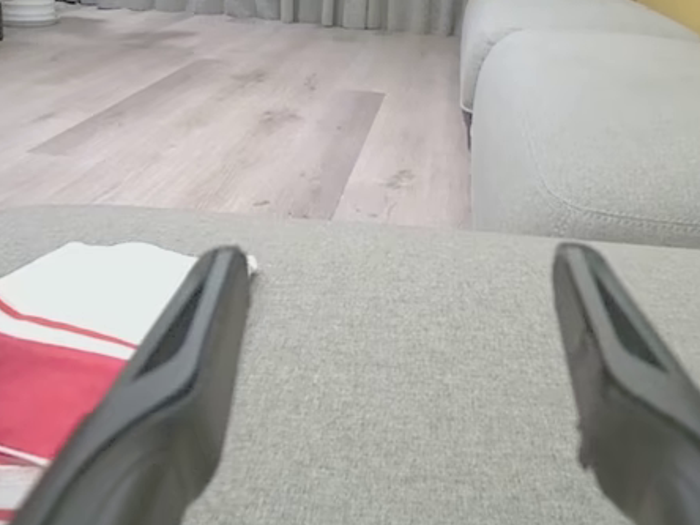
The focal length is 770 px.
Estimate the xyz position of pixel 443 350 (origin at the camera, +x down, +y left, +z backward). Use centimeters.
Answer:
(4.1, -4.4, -36.1)

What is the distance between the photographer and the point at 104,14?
346.6 cm

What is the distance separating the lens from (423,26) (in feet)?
11.987

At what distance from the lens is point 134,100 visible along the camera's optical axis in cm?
218.9

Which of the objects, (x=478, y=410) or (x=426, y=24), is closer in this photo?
(x=478, y=410)

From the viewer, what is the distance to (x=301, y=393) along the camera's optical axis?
1.080 ft

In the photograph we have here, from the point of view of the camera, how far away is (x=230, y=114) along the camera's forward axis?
2.126 metres

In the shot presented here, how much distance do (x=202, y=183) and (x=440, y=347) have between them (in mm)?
1331

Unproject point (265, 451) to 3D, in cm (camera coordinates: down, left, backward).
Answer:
(7.1, 3.1, -29.7)

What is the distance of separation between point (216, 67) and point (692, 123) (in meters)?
2.048

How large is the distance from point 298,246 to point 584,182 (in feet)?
1.212

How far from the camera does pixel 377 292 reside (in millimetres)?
415

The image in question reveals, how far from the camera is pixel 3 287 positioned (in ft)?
1.257

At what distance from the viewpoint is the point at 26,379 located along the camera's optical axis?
1.044 ft

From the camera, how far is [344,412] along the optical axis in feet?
1.044

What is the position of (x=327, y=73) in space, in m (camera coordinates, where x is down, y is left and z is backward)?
(-0.662, 0.078, -2.663)

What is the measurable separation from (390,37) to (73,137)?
1.926 metres

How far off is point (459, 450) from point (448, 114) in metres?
2.060

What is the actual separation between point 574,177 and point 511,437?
0.492 m
